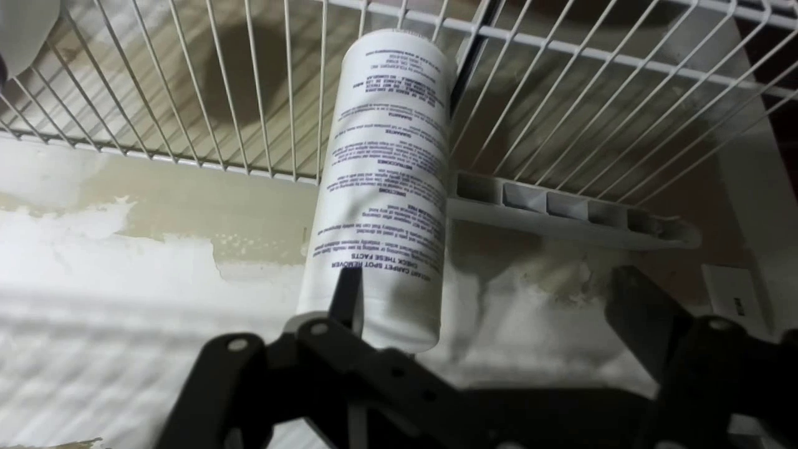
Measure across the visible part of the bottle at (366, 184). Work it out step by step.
Physical size ≈ 7.6 cm
Opposite edges: (322, 176), (445, 199)
Apparent size = √((445 − 322)² + (199 − 176)²) = 125 px
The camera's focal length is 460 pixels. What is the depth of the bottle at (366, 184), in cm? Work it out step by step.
Distance from the camera = focal length × physical size / apparent size = 460 × 7.6 / 125 = 28.0 cm
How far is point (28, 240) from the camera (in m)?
0.47
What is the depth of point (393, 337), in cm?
23.2
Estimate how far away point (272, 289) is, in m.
0.49
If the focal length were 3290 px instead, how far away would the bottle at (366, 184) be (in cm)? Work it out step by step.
Distance from the camera = focal length × physical size / apparent size = 3290 × 7.6 / 125 = 200.0 cm
